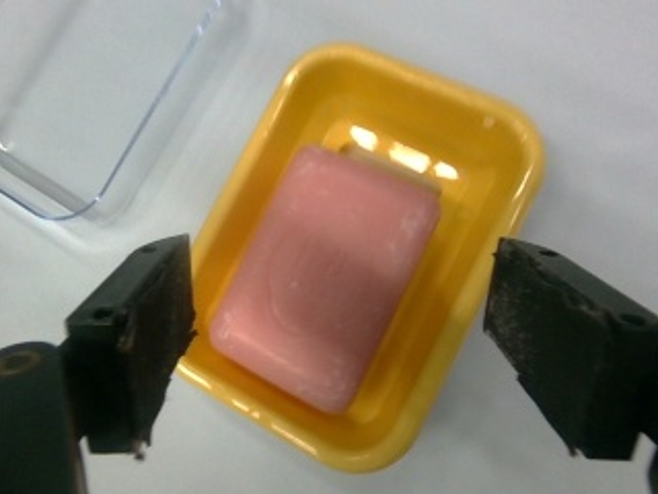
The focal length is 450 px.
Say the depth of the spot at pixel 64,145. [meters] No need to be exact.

Its depth is about 0.20 m.

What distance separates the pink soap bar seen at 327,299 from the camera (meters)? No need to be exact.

It's about 0.14 m away.

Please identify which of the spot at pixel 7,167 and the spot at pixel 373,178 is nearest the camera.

The spot at pixel 373,178, by the look of it.

